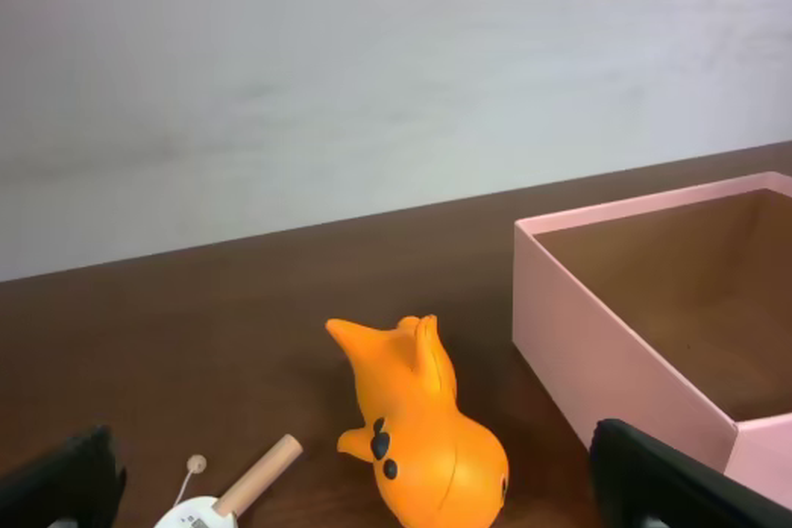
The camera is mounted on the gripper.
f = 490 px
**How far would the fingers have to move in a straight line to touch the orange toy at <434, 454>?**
I estimate 14.0 centimeters.

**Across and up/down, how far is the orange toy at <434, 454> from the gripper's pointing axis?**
Move the gripper 3.4 centimeters to the right and 9.9 centimeters down.

